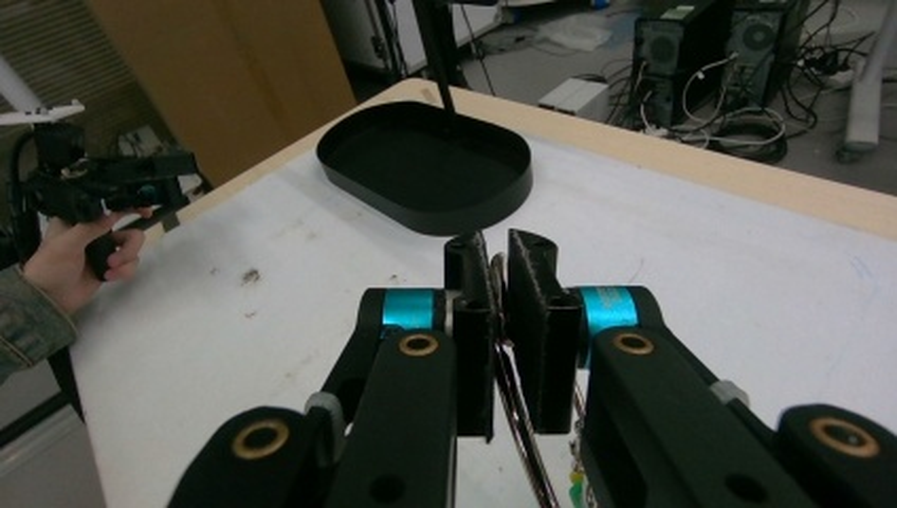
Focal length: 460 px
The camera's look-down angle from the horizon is 42°.
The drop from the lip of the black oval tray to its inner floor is 27 millimeters.
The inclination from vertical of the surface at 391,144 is 88°.
